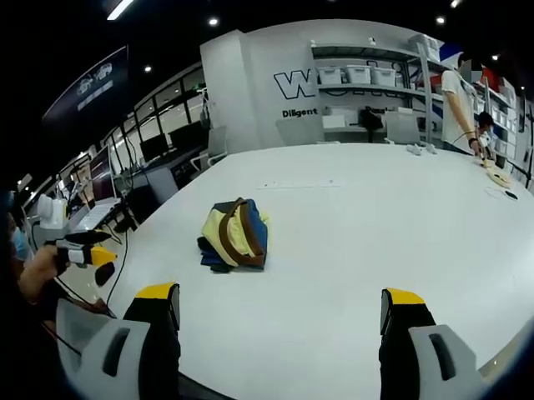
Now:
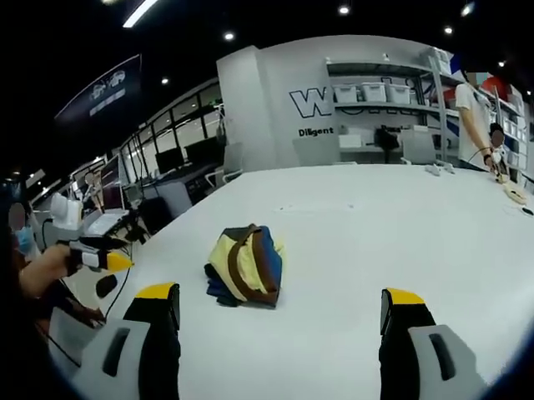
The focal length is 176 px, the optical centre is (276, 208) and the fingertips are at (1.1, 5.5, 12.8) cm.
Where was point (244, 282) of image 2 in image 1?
[235, 248]
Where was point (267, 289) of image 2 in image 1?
[255, 253]
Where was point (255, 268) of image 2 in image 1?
[244, 236]
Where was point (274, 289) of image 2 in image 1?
[262, 253]
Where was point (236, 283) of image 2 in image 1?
[227, 251]
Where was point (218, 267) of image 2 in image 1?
[210, 238]
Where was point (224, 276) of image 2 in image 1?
[217, 245]
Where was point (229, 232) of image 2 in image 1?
[218, 207]
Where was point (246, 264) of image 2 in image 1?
[236, 233]
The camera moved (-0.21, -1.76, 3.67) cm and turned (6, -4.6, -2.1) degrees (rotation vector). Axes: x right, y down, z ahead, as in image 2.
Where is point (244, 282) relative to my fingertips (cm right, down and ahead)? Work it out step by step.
Match in image 1: (235, 248)
Lens distortion: too large to triangulate
Depth ≈ 27.7 cm
Right of the camera ≈ -5.4 cm
Down from the camera ≈ 12.5 cm
From the fingertips = (right, down, depth) − fingertips = (-5.4, 12.5, 27.7) − (1.1, 5.5, 12.8) = (-6.5, 7.0, 14.9) cm
Between the fingers? no
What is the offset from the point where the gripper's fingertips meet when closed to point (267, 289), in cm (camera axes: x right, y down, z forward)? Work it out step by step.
Match in image 1: (255, 253)
Lens distortion: too large to triangulate
Depth ≈ 26.6 cm
Right of the camera ≈ -1.5 cm
Down from the camera ≈ 13.3 cm
From the fingertips = (right, down, depth) − fingertips = (-1.5, 13.3, 26.6) − (1.1, 5.5, 12.8) = (-2.6, 7.8, 13.8) cm
Between the fingers? no
